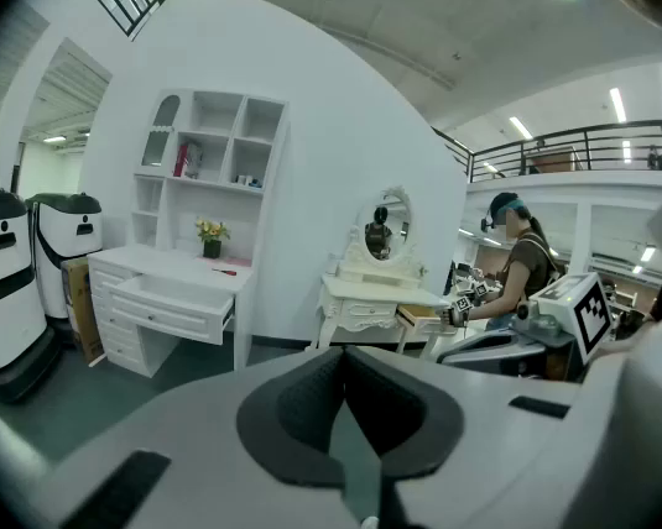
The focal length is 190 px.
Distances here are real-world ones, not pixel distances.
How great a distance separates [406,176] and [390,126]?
48.9 centimetres

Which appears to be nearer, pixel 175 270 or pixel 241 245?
pixel 175 270

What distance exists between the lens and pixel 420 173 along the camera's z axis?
157.8 cm

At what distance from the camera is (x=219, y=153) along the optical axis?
1198 millimetres

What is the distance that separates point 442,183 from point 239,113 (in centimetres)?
191.5

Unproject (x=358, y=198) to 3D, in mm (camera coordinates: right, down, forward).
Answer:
(226, -561, 1508)

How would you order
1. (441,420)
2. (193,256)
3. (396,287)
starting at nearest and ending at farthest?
(441,420) < (193,256) < (396,287)

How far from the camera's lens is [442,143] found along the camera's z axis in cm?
156.7

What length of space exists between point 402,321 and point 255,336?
1264 mm

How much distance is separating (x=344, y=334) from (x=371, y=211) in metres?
1.167

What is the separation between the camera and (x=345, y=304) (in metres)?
1.176

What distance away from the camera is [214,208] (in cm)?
129.1

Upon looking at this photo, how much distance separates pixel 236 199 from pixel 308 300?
1.016m

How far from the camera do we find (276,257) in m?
1.477

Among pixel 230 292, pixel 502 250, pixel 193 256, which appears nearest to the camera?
pixel 230 292

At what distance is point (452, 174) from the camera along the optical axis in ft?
5.477

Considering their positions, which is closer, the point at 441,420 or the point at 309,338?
the point at 441,420

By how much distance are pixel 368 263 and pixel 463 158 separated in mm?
4215

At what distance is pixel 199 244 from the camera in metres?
1.304

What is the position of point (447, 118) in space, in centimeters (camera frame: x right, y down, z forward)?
(259.8, -334.9, 309.2)

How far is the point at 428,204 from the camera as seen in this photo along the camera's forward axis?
5.472 feet

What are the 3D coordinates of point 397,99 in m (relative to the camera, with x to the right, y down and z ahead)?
(0.619, -1.594, 1.361)

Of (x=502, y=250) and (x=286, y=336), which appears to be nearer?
(x=286, y=336)
